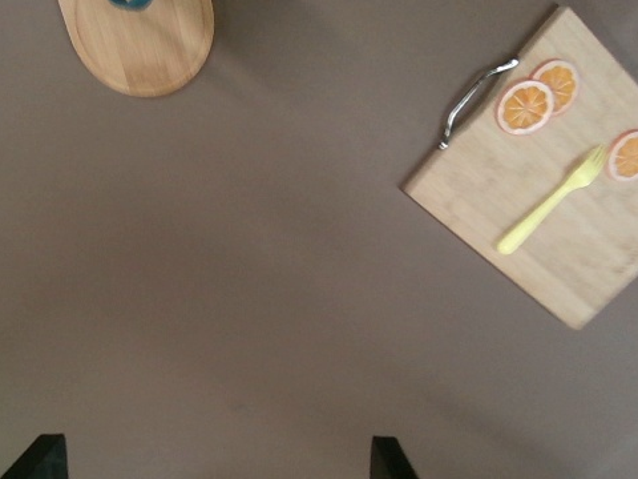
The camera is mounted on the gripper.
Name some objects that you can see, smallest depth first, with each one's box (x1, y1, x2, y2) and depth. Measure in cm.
1. orange slice: [530, 59, 580, 114], 54.1 cm
2. orange slice: [496, 80, 554, 134], 54.7 cm
3. yellow fork: [496, 145, 606, 255], 58.6 cm

